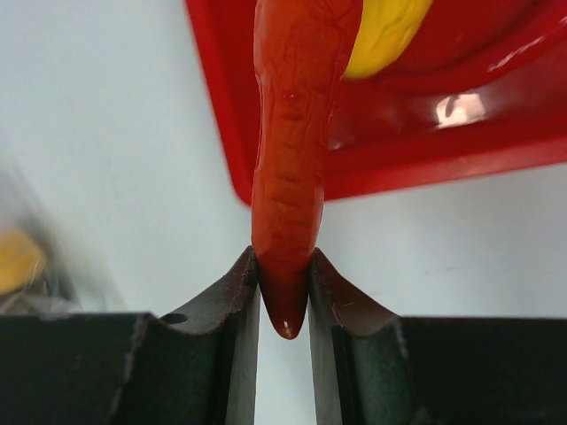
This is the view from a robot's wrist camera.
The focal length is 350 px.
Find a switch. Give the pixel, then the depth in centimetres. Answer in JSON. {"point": null, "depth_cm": null}
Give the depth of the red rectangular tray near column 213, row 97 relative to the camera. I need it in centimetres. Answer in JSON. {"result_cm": 20.8}
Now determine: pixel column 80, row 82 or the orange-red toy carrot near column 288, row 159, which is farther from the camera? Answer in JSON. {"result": "pixel column 80, row 82"}
